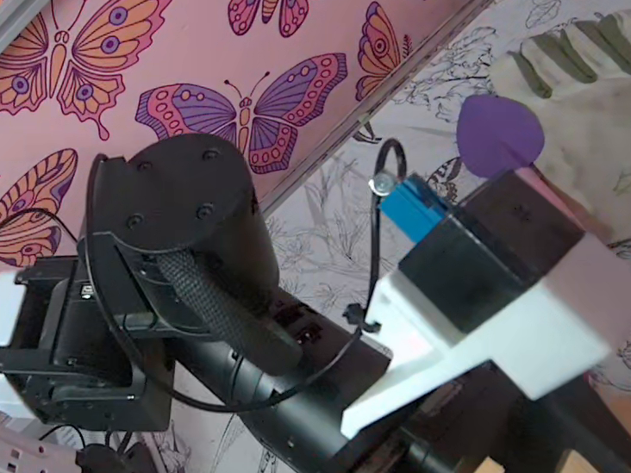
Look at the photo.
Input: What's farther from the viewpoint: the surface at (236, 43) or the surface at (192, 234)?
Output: the surface at (236, 43)
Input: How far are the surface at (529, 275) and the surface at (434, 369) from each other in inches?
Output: 1.6 inches
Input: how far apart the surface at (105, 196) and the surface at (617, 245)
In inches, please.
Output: 18.8 inches
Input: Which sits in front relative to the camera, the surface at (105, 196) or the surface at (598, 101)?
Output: the surface at (105, 196)
